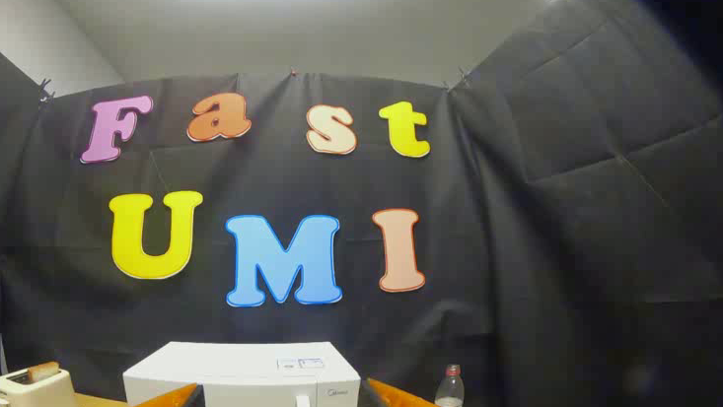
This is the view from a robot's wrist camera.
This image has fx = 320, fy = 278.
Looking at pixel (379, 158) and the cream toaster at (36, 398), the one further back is pixel (379, 158).
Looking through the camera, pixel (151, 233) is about 830 millimetres away.
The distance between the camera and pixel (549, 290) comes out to 735 millimetres.
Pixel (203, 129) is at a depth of 1018 millimetres.
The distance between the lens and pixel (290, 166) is 1033 millimetres.
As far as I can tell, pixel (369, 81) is 1291 millimetres from the camera.
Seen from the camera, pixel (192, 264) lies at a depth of 833 millimetres.
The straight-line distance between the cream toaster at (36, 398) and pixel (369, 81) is 1597 millimetres.
